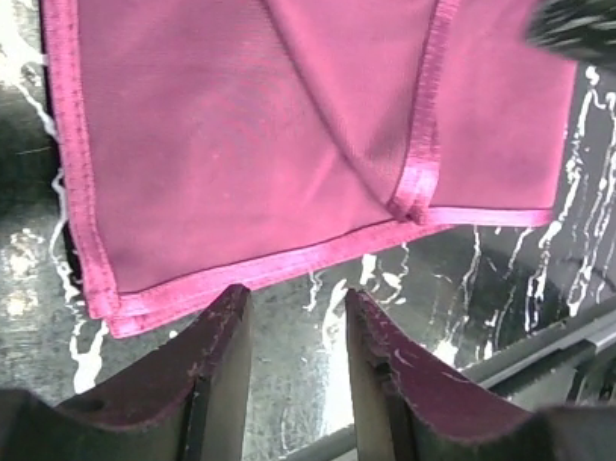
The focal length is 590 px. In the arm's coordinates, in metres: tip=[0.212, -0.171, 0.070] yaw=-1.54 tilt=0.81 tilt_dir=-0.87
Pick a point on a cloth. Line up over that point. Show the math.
Cloth: at (298, 85)
Spot straight below the gripper: (185, 224)
Gap right in the image ≈ 0.046 m
Gap up in the image ≈ 0.041 m
Image right, in the arm's axes = (cos(yaw), sin(yaw)) = (cos(-1.54), sin(-1.54)) = (0.031, -1.000)
Image up, in the arm's axes = (-sin(yaw), cos(yaw)) = (1.000, 0.031)
Move = gap right × image right + gap up × image up = 0.046 × (0.031, -1.000) + 0.041 × (1.000, 0.031) = (0.042, -0.045) m
Target = tip + move = (0.212, -0.171) + (0.042, -0.045) = (0.254, -0.216) m
Length of the move = √(0.042² + (-0.045)²) = 0.062 m
Lined up already (within 0.02 m)? 0.062 ≥ 0.02, so no
